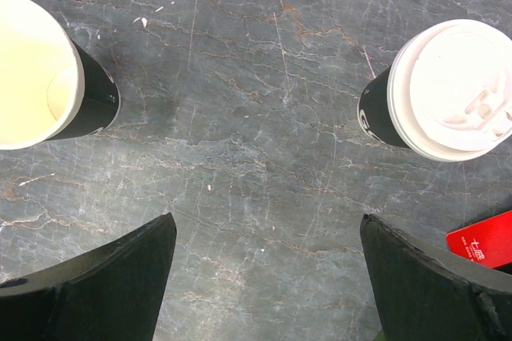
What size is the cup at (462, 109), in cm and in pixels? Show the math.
Physical size ≈ 8.5 cm
Edges: (400, 51), (499, 143)
Size in the image = √((499 − 400)² + (143 − 51)²) = 135 px
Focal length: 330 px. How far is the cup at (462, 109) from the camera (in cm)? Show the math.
Distance from the camera = focal length × physical size ÷ size in the image = 330 × 8.5 ÷ 135 = 20.8 cm
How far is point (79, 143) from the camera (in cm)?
29.8
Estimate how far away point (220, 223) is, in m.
0.32
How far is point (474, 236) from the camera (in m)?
0.33
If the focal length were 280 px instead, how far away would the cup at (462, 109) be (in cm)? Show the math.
Distance from the camera = focal length × physical size ÷ size in the image = 280 × 8.5 ÷ 135 = 17.6 cm
